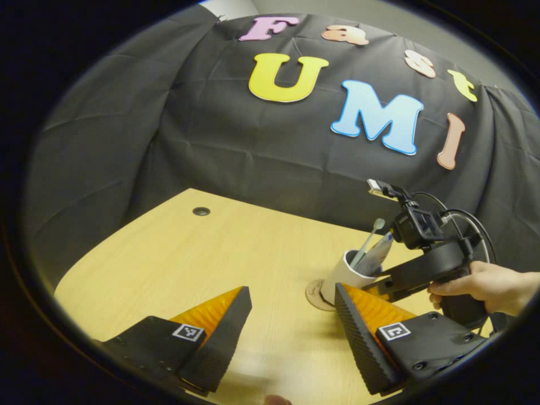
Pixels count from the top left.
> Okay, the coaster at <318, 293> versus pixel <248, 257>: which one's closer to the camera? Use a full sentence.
Comparing the coaster at <318, 293> with pixel <248, 257>, the nearer to the camera is the coaster at <318, 293>.
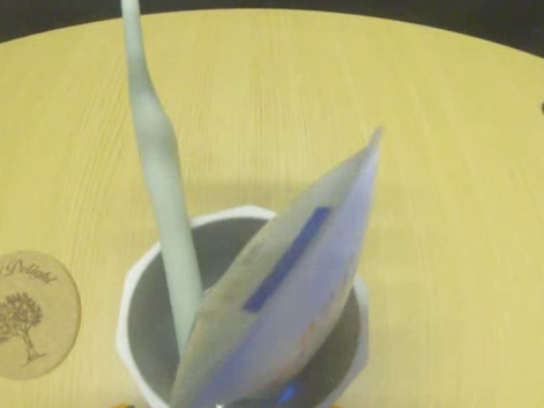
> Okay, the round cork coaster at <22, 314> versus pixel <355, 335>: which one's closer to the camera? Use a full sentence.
Comparing the round cork coaster at <22, 314> with pixel <355, 335>, the nearer to the camera is pixel <355, 335>.
